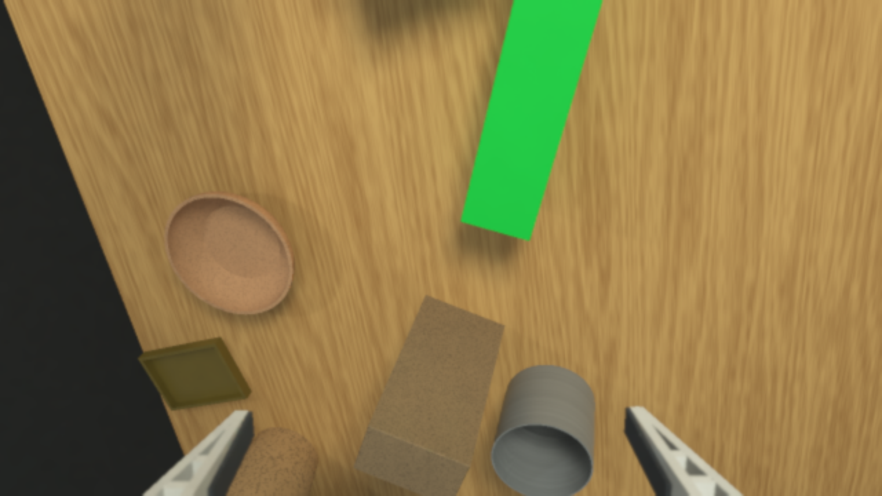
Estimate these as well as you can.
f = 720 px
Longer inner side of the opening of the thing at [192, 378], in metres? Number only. 0.092
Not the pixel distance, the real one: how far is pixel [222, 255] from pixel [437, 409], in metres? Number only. 0.265
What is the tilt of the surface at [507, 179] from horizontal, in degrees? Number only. 0
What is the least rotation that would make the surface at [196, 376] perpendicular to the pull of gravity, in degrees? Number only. 0
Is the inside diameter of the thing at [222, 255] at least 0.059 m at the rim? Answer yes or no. yes
